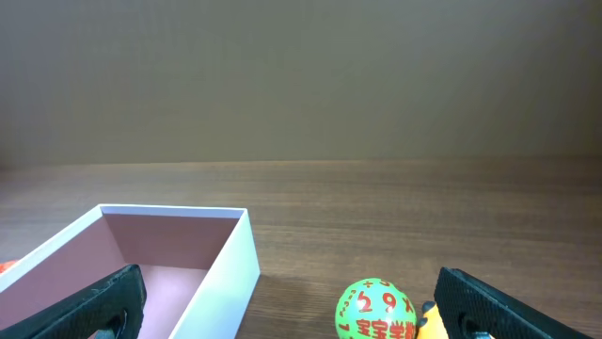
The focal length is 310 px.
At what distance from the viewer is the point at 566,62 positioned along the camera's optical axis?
49.2 cm

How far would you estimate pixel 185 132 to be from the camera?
672 mm

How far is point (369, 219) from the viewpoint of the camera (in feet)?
1.448

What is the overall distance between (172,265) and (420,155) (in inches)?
19.02

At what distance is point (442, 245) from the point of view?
0.378 meters

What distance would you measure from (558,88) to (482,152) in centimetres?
15.3

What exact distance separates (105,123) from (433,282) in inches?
28.79

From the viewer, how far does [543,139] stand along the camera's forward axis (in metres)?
0.553

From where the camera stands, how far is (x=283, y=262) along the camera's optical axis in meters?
0.377

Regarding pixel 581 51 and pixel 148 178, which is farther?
pixel 148 178

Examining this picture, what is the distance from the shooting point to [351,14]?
0.512 m

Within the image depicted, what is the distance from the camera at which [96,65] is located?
636 mm

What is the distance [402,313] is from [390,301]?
1.1 centimetres

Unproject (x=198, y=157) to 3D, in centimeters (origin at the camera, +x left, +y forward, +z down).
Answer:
(22.6, 69.5, -2.5)

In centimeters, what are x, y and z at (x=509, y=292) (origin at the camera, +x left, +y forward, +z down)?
(-21.4, 30.6, 12.5)

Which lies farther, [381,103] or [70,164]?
[70,164]

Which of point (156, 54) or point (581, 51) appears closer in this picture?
point (581, 51)

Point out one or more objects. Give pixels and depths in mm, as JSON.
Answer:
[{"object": "ball", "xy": [375, 311], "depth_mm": 227}]
